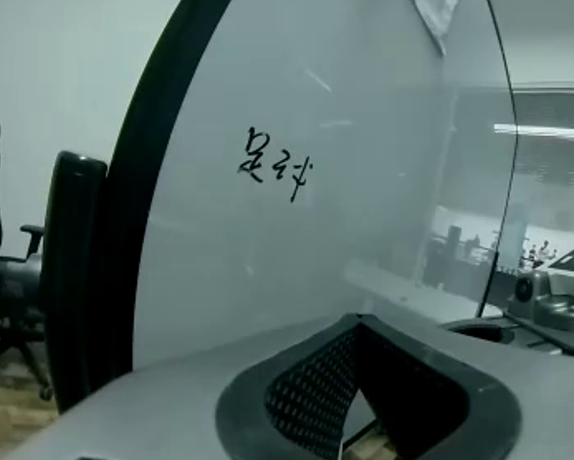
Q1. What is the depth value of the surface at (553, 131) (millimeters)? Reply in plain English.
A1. It's 952 millimeters away.

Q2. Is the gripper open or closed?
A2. The gripper looks closed, with its dark fingers meeting at the tip.

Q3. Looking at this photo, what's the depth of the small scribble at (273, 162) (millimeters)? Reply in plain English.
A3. 139 millimeters.

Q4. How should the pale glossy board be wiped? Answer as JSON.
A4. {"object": "pale glossy board", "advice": "Use a soft cloth or eraser with light, even pressure, and avoid scratching the surface."}

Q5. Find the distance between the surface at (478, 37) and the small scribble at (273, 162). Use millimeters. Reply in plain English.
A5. Looks like 483 millimeters.

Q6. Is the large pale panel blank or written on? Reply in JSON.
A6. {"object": "large pale panel", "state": "written on"}

